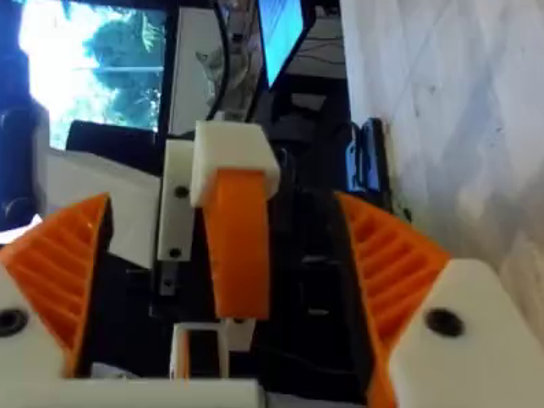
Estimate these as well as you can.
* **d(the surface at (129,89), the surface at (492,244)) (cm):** 269
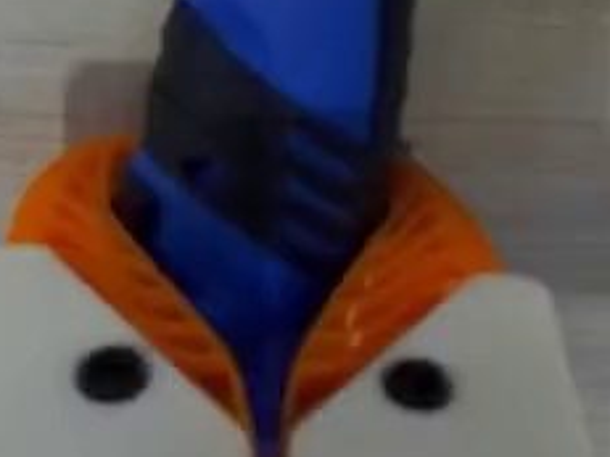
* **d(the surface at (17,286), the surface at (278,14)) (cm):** 6
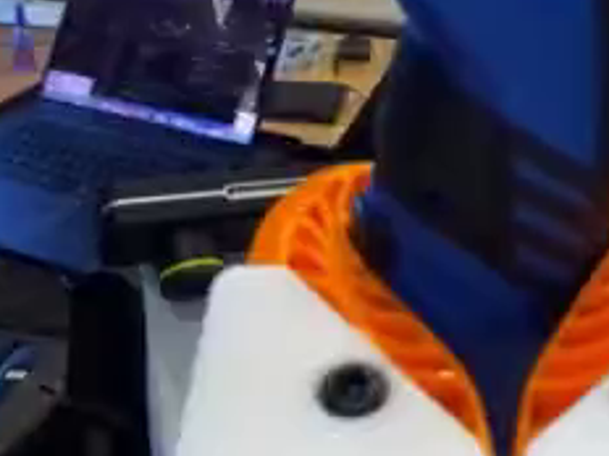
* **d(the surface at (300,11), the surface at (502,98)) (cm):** 202
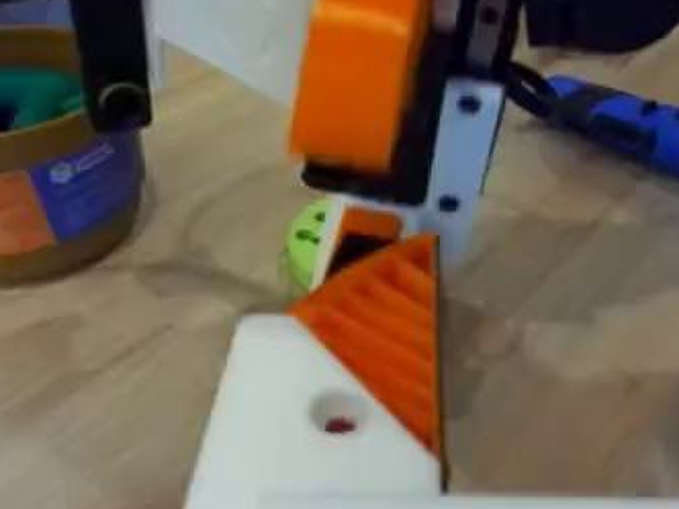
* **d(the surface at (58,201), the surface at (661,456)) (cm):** 33
